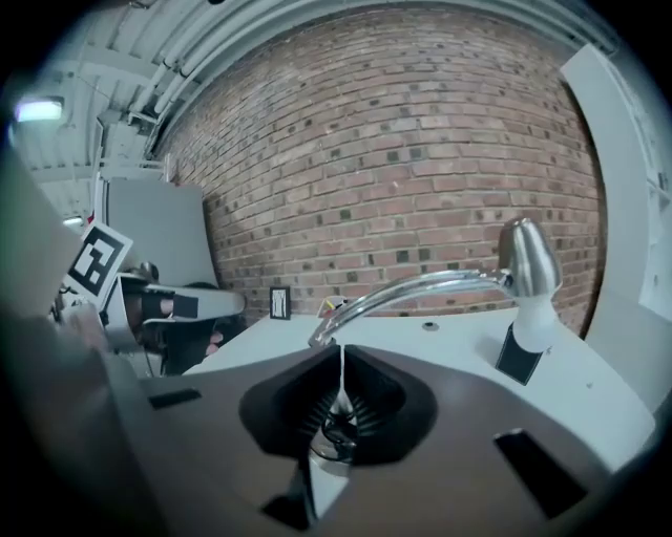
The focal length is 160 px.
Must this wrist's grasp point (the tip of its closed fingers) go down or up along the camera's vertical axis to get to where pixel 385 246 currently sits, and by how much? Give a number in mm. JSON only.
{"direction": "up", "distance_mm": 127}

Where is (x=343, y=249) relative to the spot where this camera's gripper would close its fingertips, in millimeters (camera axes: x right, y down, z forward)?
(21, -124, 480)

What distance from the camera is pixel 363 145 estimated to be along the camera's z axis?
1.562 ft

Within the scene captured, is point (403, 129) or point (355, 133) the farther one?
point (355, 133)

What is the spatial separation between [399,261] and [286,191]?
525 millimetres

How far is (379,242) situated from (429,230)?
17.8 centimetres

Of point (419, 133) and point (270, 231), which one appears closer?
point (419, 133)

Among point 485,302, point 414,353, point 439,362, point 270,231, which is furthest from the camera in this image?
point 270,231

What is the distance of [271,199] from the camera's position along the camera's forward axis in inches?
24.59

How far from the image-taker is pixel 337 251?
1.954 ft

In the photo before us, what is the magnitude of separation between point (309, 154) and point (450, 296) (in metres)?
0.758

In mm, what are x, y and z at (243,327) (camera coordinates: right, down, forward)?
(-628, 388, 900)

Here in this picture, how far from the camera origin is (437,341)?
399mm

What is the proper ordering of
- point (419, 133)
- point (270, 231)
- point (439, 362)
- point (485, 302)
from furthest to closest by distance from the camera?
point (270, 231)
point (485, 302)
point (419, 133)
point (439, 362)

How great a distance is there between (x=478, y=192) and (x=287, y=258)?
2.541ft

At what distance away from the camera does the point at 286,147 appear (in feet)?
1.808

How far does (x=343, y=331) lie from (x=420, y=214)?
48.4 cm

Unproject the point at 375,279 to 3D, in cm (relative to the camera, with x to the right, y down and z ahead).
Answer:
(13.1, 4.3, 57.9)

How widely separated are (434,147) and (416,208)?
228 millimetres

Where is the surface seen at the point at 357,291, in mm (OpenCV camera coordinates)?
(68, 90, 610)

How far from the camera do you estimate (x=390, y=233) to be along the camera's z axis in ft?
1.728

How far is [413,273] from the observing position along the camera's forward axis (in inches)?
21.05

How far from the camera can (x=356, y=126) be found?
0.463 meters

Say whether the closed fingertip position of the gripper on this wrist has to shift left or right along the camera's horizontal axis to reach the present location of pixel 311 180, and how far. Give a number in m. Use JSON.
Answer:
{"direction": "left", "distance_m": 0.103}

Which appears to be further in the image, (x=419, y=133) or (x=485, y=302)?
(x=485, y=302)

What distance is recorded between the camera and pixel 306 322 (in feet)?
2.102

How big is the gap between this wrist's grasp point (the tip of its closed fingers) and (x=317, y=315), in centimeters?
60.7
